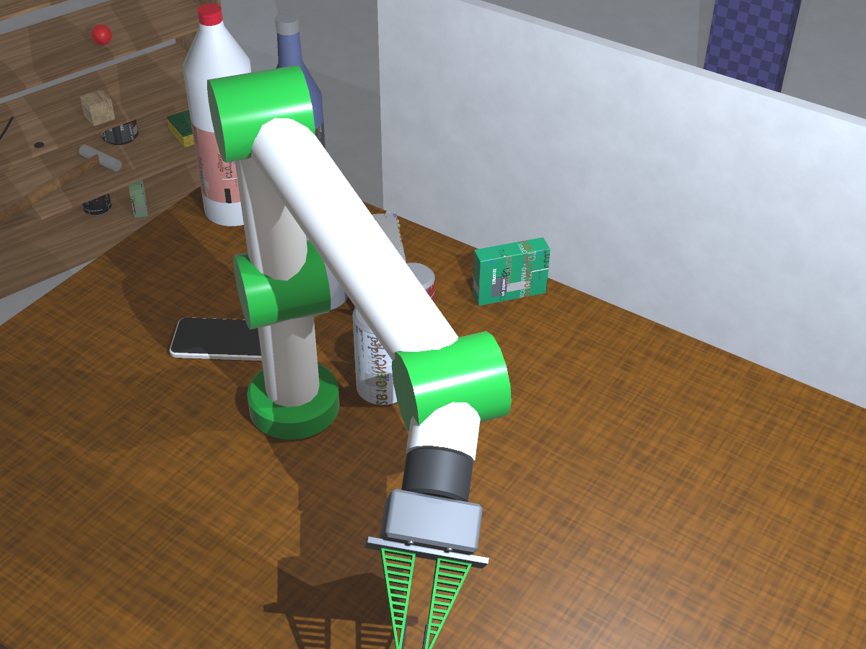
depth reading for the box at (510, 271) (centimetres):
153
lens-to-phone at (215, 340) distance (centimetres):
149
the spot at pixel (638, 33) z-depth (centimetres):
350
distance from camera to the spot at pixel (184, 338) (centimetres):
149
